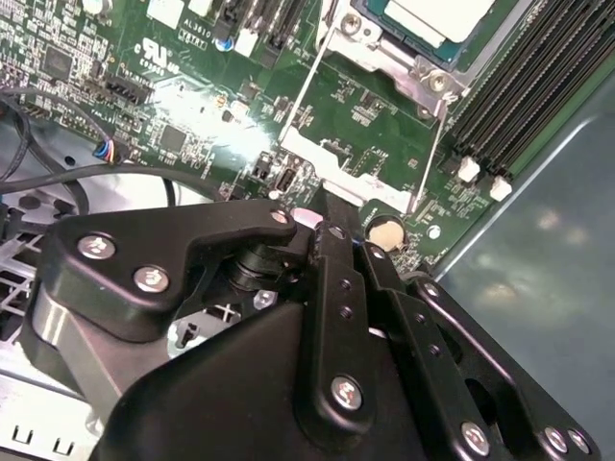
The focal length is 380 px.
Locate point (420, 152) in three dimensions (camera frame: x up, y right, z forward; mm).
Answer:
(38, 58, 193)

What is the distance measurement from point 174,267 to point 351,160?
0.448 feet

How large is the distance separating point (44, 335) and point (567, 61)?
215 mm

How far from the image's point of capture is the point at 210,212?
0.330ft

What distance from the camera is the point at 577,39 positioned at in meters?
0.16

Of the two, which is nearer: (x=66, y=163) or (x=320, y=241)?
(x=320, y=241)

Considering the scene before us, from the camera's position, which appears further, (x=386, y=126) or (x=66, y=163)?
(x=66, y=163)

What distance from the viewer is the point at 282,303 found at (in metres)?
0.09

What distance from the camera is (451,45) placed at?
0.533ft

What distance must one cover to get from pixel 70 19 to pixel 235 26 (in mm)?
76

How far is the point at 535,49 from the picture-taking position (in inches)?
6.55

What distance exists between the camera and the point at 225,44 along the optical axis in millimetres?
161

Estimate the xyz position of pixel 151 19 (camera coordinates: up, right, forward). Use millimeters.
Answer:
(91, -67, 164)

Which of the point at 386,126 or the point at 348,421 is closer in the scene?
the point at 348,421

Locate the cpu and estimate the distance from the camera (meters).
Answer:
(437,14), 0.155 meters

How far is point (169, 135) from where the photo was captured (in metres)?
0.19

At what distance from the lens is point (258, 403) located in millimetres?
62

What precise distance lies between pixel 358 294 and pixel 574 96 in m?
0.16
